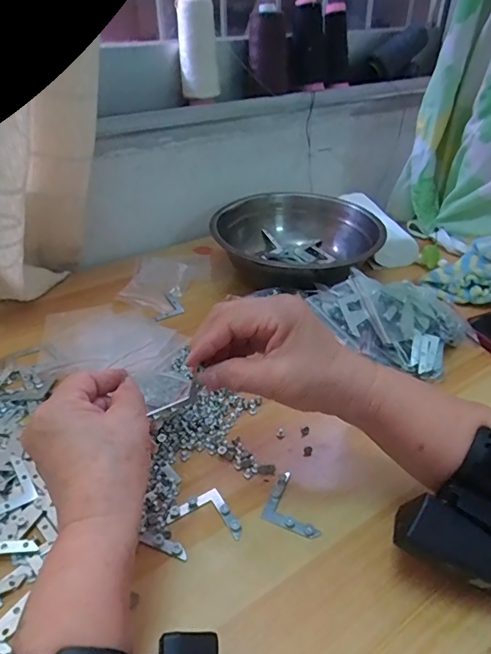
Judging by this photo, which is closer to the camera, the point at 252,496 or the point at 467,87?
the point at 252,496

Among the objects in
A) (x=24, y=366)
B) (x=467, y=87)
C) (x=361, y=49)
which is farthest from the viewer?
(x=361, y=49)

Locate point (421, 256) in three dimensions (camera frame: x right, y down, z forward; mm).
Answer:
(238, -96, 620)

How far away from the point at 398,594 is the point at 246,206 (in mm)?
498

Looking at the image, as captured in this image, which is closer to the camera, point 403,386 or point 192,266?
point 403,386

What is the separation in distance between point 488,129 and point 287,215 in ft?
0.88

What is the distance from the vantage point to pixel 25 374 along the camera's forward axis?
1.466 ft

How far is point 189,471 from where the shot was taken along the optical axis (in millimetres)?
360

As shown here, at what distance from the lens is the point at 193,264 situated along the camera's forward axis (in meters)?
0.67

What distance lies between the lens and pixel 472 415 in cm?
28.2

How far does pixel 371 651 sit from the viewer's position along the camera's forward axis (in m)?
0.26

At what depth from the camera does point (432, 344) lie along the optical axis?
45.7 centimetres

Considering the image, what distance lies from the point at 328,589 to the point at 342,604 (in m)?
0.01

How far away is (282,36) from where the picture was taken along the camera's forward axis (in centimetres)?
66.4

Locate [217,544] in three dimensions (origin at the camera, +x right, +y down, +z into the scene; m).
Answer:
(-0.019, 0.148, 0.312)

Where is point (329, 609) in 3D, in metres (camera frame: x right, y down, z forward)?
(0.051, 0.173, 0.281)

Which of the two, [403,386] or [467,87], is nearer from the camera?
[403,386]

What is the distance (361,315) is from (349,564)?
9.05 inches

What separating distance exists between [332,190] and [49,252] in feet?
1.54

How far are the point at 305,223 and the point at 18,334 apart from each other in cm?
40.2

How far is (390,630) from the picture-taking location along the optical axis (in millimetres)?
272

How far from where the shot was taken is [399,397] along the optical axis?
288mm

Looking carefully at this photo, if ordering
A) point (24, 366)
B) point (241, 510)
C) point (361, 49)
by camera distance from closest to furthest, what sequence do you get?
point (241, 510) < point (24, 366) < point (361, 49)
